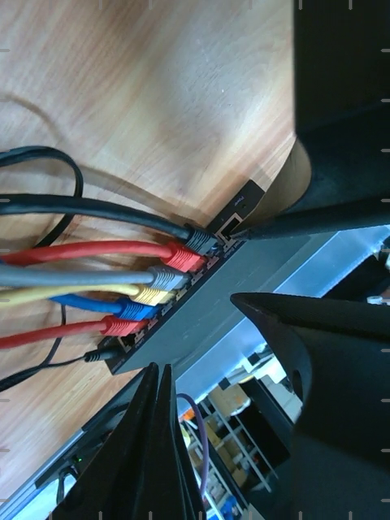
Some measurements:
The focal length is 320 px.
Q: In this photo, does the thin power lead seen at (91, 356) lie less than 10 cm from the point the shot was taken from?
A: nope
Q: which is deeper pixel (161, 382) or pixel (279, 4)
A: pixel (161, 382)
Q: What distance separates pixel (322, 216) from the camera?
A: 7.2 cm
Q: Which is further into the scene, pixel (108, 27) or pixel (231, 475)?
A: pixel (231, 475)
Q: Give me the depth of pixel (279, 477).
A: 387.4 cm
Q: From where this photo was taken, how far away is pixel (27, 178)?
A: 10.0 cm
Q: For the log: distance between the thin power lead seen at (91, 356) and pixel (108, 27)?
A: 17.3 cm
